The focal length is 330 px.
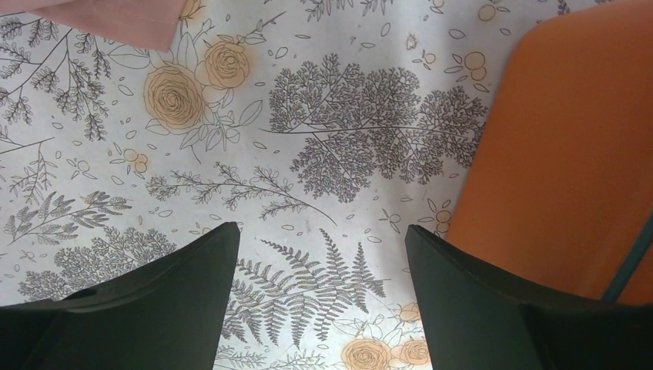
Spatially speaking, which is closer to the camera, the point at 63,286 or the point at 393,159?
the point at 393,159

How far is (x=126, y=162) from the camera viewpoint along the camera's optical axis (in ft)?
0.723

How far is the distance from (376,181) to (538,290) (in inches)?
5.54

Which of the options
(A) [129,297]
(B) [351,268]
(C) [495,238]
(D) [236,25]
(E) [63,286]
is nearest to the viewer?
(A) [129,297]

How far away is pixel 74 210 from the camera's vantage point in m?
0.237

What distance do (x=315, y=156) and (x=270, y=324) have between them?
14.3 centimetres

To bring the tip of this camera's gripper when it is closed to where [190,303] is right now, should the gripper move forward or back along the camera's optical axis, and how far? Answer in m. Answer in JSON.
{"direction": "back", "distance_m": 0.054}

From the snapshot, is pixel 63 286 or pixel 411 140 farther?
pixel 63 286

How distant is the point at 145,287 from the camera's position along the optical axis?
0.251 ft

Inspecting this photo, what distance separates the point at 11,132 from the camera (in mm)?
219

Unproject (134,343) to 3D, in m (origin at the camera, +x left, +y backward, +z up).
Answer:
(0.040, -0.068, -0.032)

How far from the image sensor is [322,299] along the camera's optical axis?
0.248 metres

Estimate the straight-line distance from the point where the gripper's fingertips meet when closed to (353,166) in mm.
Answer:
71

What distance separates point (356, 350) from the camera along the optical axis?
0.865 feet

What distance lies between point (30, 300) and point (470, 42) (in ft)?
1.241

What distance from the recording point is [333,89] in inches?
7.64

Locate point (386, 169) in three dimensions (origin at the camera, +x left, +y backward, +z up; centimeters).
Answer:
(-3.6, -20.9, 1.2)

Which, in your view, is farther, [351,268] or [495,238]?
[351,268]

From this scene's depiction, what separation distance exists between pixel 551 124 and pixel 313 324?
207 millimetres

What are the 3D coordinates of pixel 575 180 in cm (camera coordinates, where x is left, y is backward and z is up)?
(-9.3, -12.3, 0.3)

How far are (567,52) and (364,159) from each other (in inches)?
4.41

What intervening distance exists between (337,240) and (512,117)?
129mm

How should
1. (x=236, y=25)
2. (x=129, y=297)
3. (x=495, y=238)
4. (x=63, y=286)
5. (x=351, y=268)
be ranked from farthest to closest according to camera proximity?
(x=63, y=286) → (x=351, y=268) → (x=236, y=25) → (x=495, y=238) → (x=129, y=297)

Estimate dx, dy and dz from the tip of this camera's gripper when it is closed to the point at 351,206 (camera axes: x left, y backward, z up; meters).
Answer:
(-0.018, -0.070, 0.007)

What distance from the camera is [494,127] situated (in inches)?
7.20

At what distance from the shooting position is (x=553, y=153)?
0.136 metres

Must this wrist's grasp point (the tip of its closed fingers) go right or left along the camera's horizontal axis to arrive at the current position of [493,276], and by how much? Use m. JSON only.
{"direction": "right", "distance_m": 0.046}
